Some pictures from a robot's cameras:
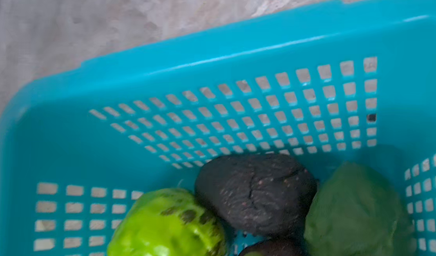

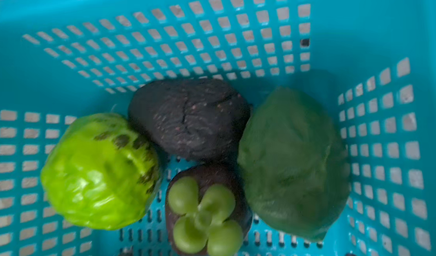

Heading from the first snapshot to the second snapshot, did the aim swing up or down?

down

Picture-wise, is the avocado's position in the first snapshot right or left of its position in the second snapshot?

right

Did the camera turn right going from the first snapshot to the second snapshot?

yes

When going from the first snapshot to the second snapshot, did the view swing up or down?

down

